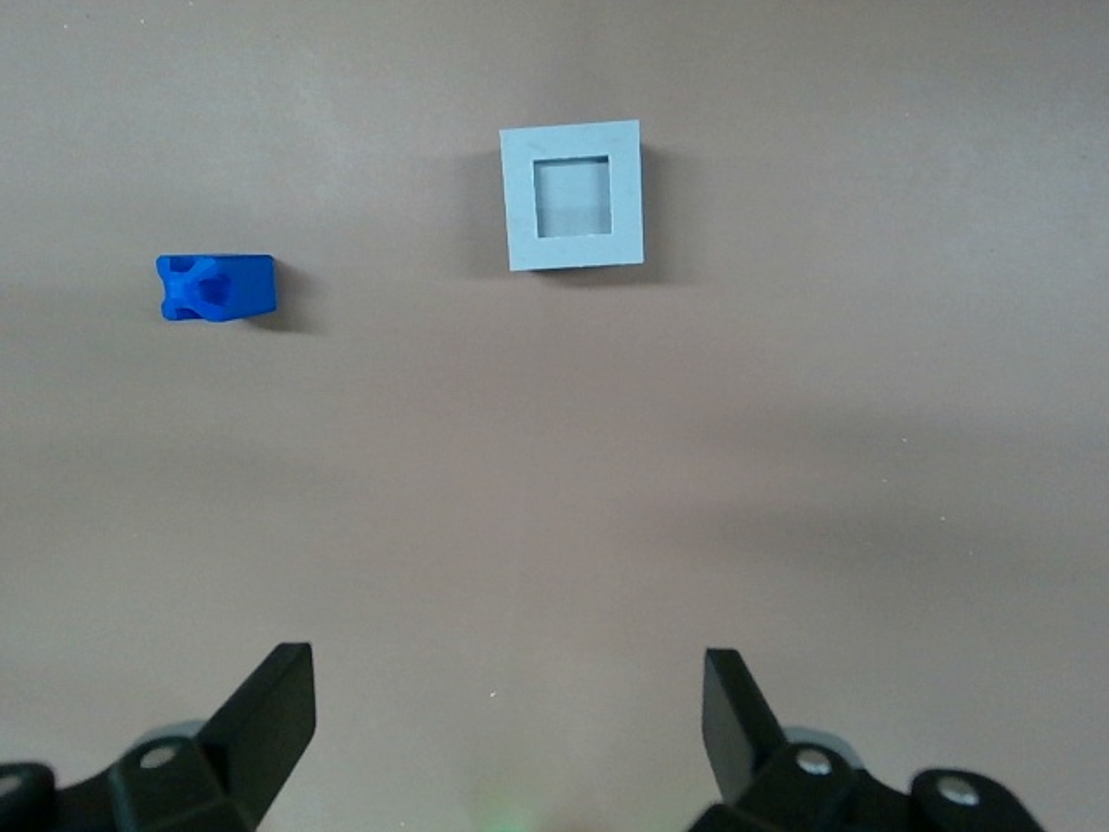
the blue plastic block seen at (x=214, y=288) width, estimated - 4.9 centimeters.
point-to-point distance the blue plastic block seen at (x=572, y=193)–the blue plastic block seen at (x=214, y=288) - 27.7 centimeters.
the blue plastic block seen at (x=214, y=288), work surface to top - 6.6 centimeters.
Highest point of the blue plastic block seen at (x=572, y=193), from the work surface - 8.0 centimeters.
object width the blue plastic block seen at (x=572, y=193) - 8.9 centimeters.
